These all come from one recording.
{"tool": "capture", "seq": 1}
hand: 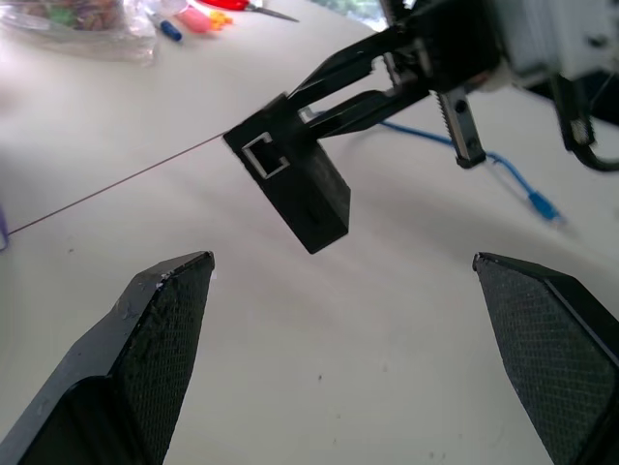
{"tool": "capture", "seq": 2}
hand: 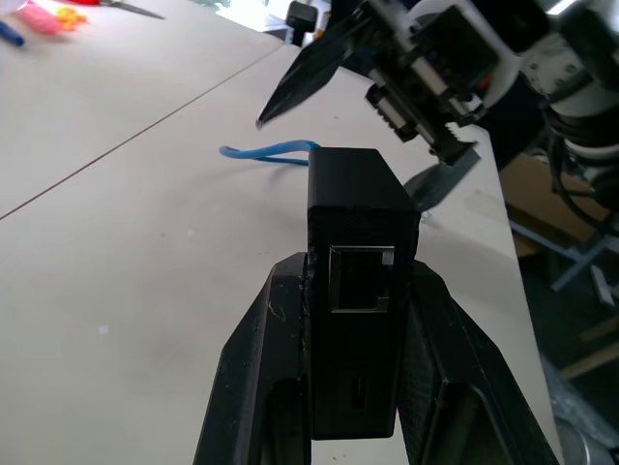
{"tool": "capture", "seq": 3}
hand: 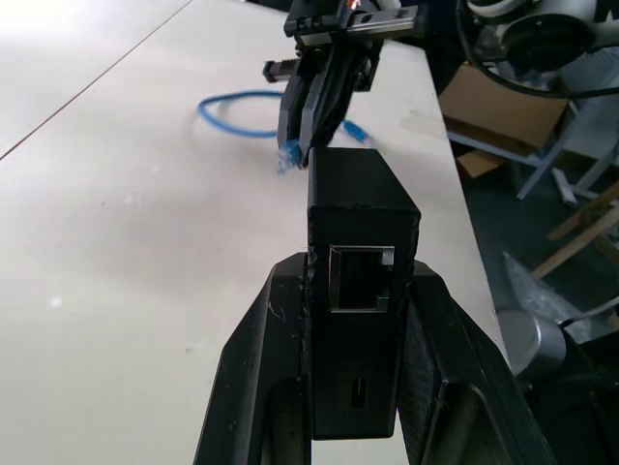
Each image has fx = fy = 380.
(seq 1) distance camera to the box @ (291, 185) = 5.7 inches
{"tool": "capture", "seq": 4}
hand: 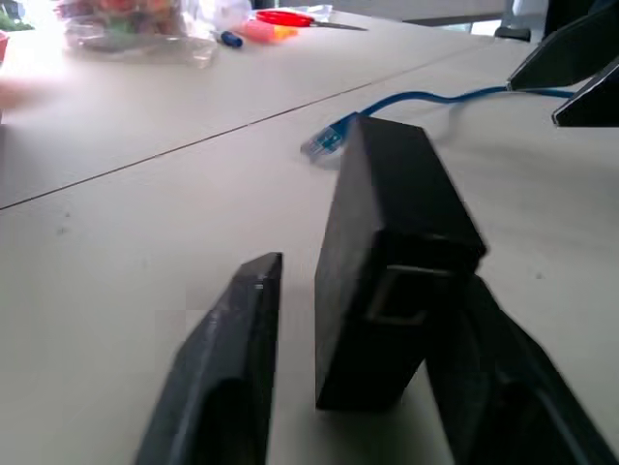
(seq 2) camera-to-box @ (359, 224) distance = 2.7 inches
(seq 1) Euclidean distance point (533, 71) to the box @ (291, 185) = 4.2 inches
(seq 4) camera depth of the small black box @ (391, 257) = 2.5 inches
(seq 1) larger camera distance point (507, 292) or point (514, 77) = Point (514, 77)
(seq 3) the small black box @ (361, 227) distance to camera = 2.7 inches
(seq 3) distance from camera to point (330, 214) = 2.7 inches
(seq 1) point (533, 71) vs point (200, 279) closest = Point (200, 279)
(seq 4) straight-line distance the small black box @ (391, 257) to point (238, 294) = 1.2 inches
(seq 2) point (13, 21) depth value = 15.0 inches
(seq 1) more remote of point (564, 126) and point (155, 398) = Point (564, 126)
